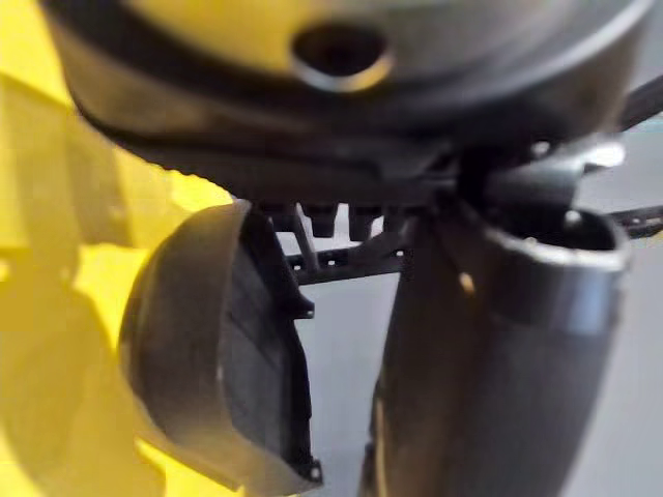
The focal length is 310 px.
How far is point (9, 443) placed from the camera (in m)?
0.08

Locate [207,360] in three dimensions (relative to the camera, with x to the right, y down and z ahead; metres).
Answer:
(-0.051, 0.035, 0.115)

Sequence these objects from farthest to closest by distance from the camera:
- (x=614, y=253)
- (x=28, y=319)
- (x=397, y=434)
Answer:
(x=28, y=319)
(x=397, y=434)
(x=614, y=253)

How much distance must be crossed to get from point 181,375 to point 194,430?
0.90 inches

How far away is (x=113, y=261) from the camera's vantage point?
136mm

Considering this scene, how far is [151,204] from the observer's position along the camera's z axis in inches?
6.75

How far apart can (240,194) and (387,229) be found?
57mm

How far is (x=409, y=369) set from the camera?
67mm

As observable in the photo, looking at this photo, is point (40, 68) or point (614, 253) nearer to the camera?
point (614, 253)

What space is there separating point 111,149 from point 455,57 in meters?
0.16

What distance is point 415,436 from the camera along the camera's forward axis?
0.210 feet

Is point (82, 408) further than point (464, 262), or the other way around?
point (82, 408)

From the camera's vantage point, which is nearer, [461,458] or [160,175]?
[461,458]

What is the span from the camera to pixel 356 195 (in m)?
0.07

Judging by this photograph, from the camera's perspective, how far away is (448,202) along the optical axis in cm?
5.8

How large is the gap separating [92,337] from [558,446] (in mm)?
148

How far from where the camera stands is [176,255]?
0.13 meters

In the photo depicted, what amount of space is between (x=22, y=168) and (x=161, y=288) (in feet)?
0.19

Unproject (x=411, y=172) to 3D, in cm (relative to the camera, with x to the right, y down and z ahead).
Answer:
(1.2, -1.7, 5.5)

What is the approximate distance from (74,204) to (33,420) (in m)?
0.08

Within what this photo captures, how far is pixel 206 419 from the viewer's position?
12.0cm

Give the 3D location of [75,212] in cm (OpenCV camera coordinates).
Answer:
(-10.4, -2.1, 12.0)

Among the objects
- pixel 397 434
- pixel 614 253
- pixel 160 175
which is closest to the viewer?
pixel 614 253
